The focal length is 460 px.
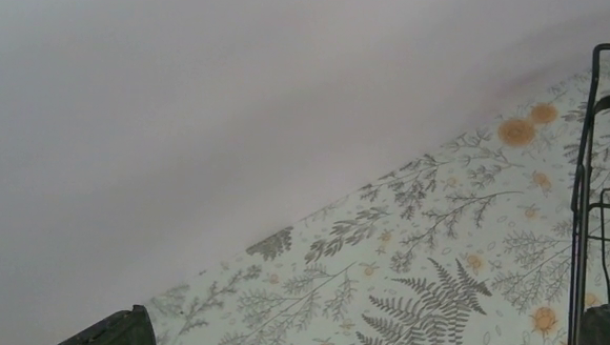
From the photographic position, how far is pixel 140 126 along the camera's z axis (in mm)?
358

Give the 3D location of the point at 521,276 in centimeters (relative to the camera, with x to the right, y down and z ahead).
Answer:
(20.8, 10.0, 41.7)

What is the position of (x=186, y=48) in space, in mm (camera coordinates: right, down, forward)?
(-80, -84, 320)

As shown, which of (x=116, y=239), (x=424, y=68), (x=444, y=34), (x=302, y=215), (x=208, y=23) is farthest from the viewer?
(x=302, y=215)

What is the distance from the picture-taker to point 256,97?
0.375 m

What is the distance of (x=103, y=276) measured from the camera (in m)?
0.483

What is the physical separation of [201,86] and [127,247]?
0.662 ft

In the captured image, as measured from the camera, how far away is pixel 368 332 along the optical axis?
0.440m

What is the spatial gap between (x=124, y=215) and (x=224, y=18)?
21.1cm

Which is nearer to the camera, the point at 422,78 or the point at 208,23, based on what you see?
the point at 208,23

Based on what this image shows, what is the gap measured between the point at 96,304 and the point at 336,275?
262 mm

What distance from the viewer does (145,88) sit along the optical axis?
1.093 feet

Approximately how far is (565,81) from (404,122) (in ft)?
0.717

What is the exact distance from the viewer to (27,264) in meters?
0.429

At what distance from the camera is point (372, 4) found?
34.3 cm

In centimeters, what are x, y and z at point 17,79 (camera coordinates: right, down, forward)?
(-17.5, -5.7, 29.7)

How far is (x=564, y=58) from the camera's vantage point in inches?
18.99

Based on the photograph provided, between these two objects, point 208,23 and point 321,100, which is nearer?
point 208,23

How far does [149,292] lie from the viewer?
1.767 feet

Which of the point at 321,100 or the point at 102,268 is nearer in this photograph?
the point at 321,100

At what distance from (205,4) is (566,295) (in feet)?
1.272

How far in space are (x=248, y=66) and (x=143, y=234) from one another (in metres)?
0.208

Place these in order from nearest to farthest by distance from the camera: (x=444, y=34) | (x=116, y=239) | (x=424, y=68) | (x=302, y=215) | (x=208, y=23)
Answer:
(x=208, y=23) → (x=444, y=34) → (x=424, y=68) → (x=116, y=239) → (x=302, y=215)
